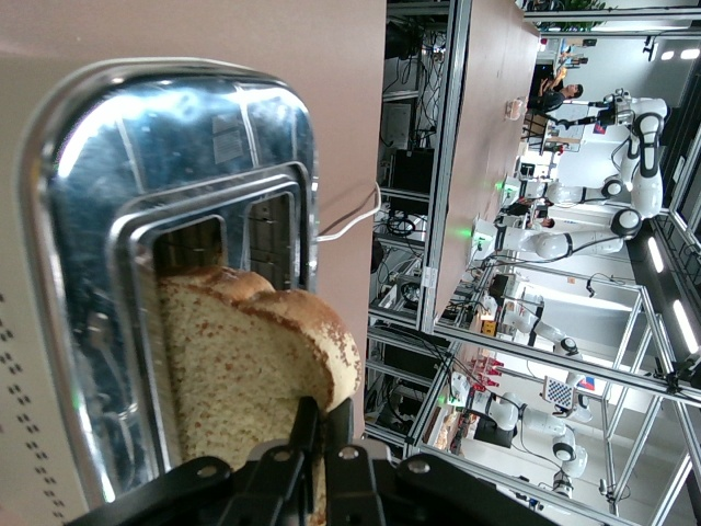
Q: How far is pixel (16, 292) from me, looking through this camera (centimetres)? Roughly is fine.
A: 13 centimetres from the camera.
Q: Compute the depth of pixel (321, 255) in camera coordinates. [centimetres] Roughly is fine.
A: That's 66 centimetres.
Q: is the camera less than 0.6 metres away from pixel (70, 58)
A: Yes
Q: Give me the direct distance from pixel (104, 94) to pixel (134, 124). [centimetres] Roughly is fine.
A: approx 1 centimetre
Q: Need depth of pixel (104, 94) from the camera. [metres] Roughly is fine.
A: Depth: 0.12 metres.
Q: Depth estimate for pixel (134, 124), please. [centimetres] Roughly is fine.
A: I'd estimate 13 centimetres.
